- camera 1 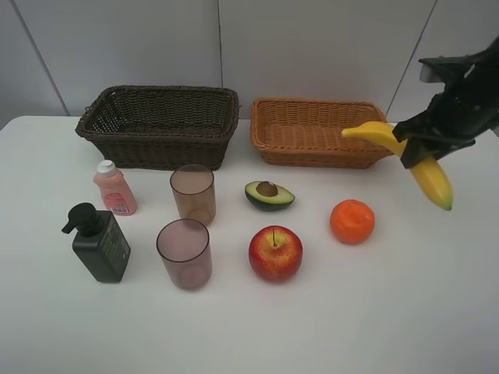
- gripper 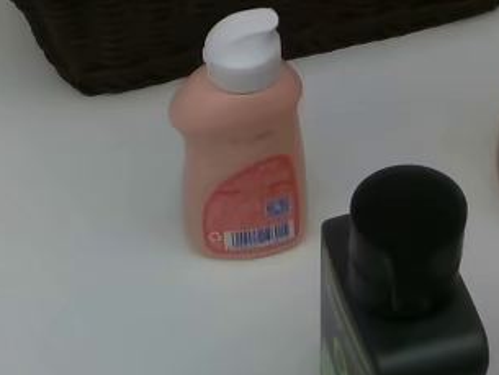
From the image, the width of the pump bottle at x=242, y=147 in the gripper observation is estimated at 1.9 in.
